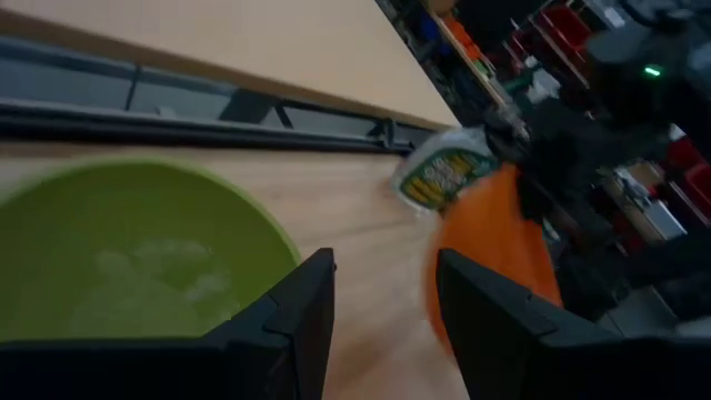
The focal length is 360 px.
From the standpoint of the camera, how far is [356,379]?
0.35 meters

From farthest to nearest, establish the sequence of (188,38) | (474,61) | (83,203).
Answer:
(474,61), (188,38), (83,203)

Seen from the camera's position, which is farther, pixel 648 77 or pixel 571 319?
pixel 648 77

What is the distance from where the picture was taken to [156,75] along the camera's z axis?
37.9 centimetres

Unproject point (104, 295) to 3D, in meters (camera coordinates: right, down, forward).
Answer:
(-0.176, 0.063, 0.247)

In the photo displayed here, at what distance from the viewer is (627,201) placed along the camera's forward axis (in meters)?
2.10

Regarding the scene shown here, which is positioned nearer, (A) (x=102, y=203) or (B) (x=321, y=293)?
(B) (x=321, y=293)

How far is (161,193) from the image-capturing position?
25.3cm

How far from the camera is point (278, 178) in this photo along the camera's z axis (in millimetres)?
441

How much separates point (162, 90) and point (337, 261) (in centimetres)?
26.8

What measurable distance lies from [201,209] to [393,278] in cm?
28.4

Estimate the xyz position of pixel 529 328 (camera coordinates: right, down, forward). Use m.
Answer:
(0.029, 0.021, 0.061)

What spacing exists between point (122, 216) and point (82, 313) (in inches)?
2.70

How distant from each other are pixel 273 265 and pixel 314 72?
0.39m

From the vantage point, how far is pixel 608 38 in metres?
0.32

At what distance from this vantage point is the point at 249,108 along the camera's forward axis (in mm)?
460

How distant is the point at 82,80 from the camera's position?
33.2 centimetres
